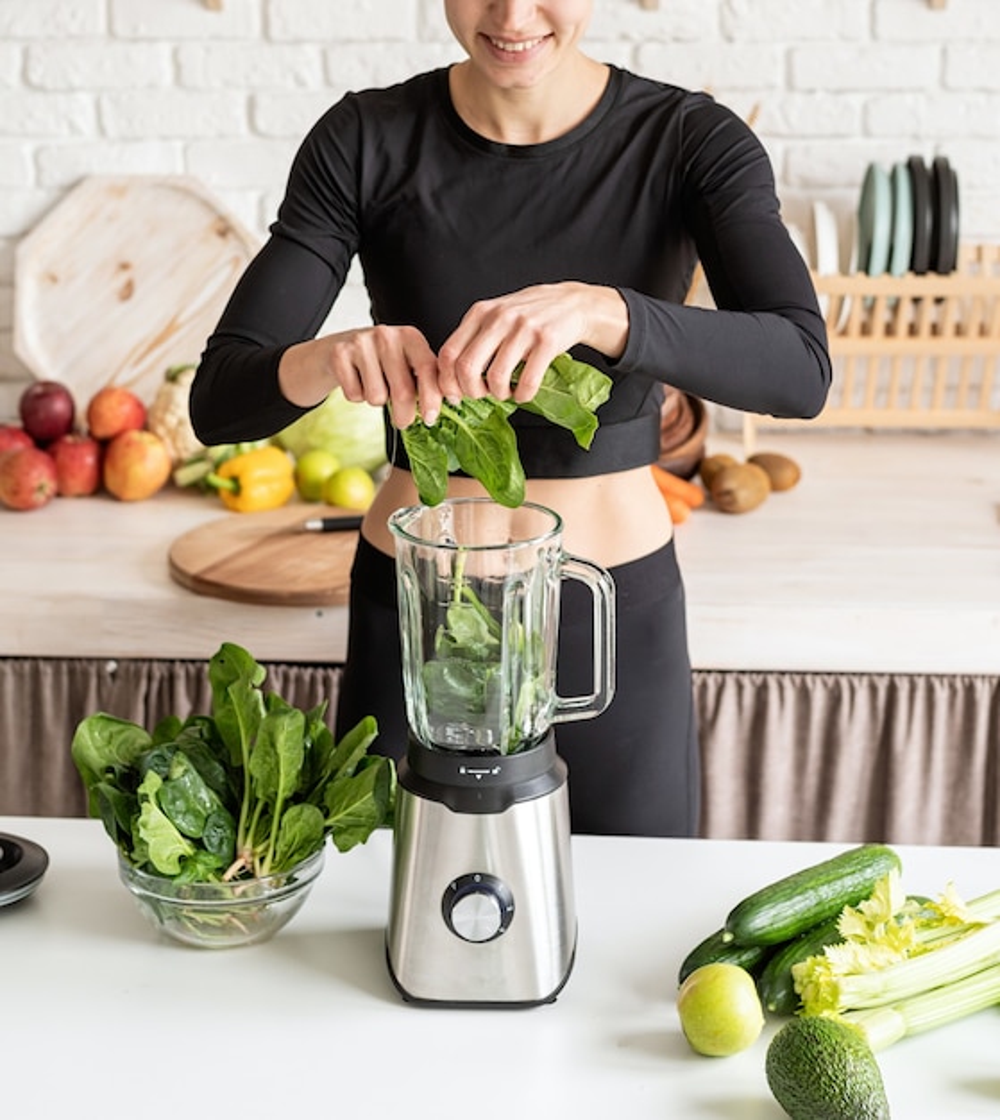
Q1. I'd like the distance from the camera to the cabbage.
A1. It's roughly 3.24m from the lens.

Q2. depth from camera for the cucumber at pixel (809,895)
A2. 1.78m.

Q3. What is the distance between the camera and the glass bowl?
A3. Roughly 1.80m from the viewpoint.

